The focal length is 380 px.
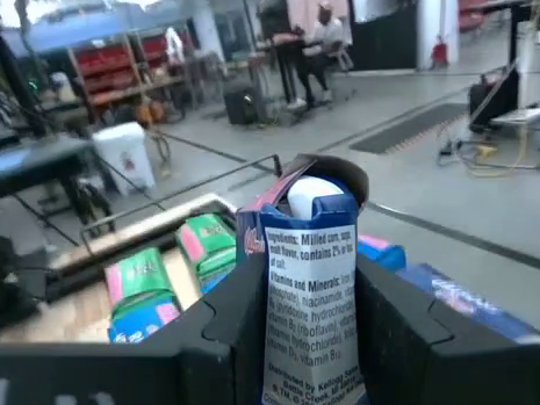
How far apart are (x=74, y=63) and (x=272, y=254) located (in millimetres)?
5659

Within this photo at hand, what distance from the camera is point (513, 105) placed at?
9.959 ft

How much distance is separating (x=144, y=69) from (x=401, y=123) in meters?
3.53

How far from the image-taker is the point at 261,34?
473.3cm

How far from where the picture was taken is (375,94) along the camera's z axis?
513.5 cm

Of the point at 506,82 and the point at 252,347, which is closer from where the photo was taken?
the point at 252,347

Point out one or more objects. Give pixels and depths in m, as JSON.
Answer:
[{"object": "dark blue box", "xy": [311, 308], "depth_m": 0.087}]

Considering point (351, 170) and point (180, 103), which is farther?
point (180, 103)

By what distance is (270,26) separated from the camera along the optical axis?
4671 millimetres

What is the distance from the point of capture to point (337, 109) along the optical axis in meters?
4.81

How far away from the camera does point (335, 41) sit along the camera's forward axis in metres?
4.76

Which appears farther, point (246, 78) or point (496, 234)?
point (246, 78)

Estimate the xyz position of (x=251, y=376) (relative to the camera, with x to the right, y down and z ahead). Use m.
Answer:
(-0.004, 0.036, 0.076)

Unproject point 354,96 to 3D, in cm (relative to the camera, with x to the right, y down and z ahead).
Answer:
(118.9, -147.7, 523.7)

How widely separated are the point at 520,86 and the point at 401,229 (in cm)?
187.1

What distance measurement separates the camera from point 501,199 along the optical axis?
2.18 metres

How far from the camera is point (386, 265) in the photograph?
0.22 m

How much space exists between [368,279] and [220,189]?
10.461ft
